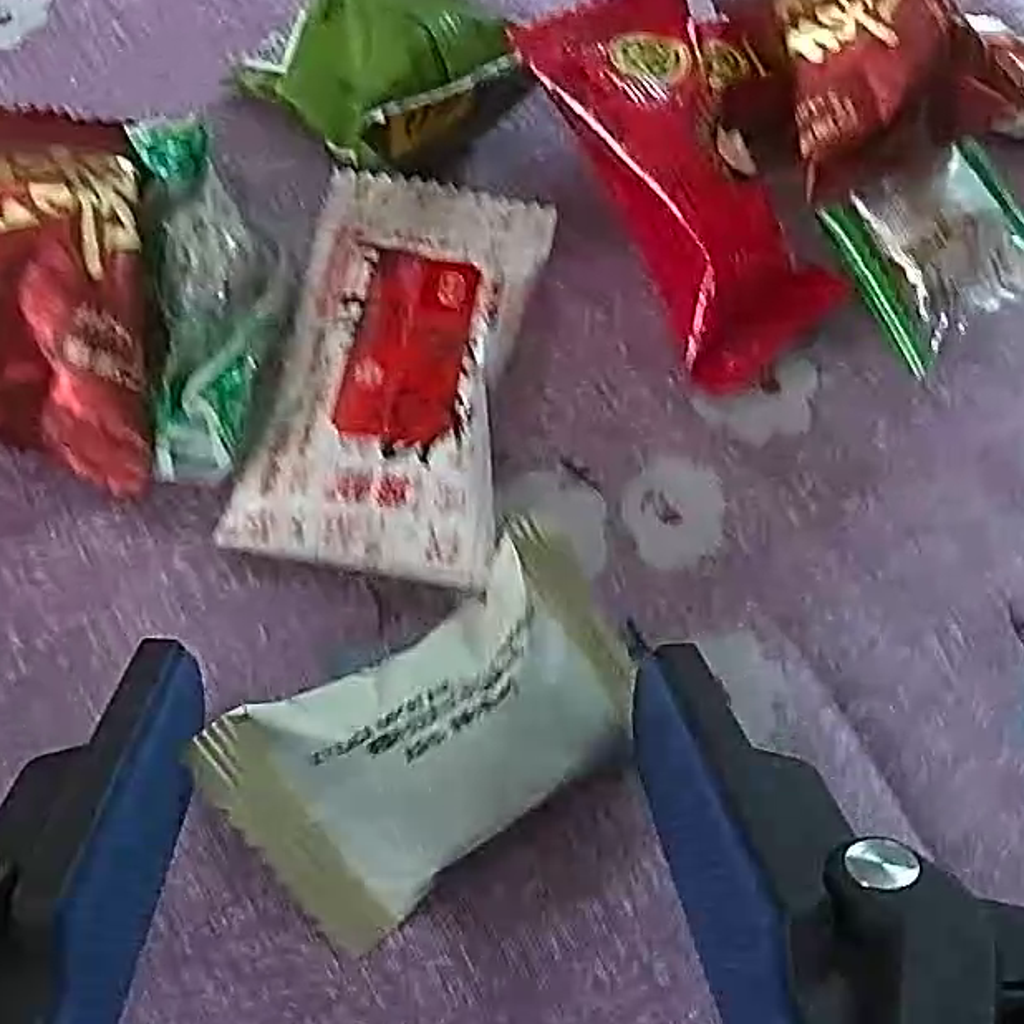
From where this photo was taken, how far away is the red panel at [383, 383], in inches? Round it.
6 in
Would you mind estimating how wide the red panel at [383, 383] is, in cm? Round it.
2 cm
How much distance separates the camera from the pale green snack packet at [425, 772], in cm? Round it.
11 cm
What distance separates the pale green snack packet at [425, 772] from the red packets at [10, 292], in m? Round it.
0.08 m
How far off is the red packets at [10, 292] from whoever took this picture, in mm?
134 mm
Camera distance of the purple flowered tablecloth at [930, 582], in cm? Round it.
14 cm
